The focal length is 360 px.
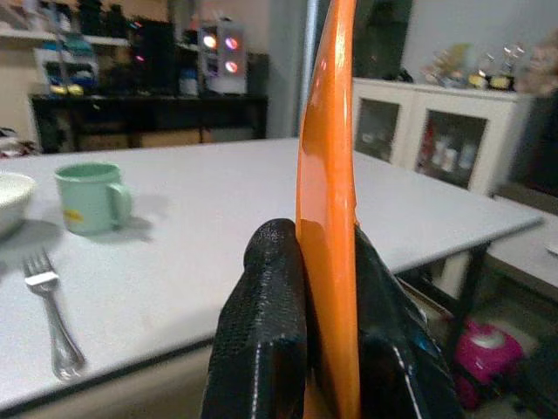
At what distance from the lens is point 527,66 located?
45.60 inches

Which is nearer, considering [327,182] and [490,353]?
[327,182]

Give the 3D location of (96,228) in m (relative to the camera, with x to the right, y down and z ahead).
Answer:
(-0.257, 0.026, 0.489)

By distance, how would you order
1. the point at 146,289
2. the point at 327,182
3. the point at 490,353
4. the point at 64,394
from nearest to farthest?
the point at 327,182, the point at 64,394, the point at 146,289, the point at 490,353

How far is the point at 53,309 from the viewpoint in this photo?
1.132ft

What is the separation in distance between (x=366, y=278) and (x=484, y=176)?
1.272 meters

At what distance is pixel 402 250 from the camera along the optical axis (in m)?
0.502

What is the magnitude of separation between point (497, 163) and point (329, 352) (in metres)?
1.262

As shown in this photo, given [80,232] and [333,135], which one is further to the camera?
[80,232]

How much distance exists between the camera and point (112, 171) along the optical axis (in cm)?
50.5

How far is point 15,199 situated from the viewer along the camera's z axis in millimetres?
449

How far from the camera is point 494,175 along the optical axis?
44.54 inches

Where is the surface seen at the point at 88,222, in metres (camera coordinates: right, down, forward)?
(-0.265, 0.018, 0.484)

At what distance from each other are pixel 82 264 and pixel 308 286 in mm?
419

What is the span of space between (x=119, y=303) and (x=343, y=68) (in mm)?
363

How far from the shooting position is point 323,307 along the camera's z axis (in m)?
0.063

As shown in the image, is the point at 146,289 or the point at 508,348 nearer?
the point at 146,289

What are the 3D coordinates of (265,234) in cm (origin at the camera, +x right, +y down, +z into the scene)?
(-0.4, 0.6, 8.2)

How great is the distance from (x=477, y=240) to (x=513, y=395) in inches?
30.37

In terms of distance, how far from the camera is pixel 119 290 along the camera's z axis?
378 mm

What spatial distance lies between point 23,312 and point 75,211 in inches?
6.74

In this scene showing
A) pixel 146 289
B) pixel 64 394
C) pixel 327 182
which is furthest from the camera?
pixel 146 289

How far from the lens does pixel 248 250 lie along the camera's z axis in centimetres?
8.0
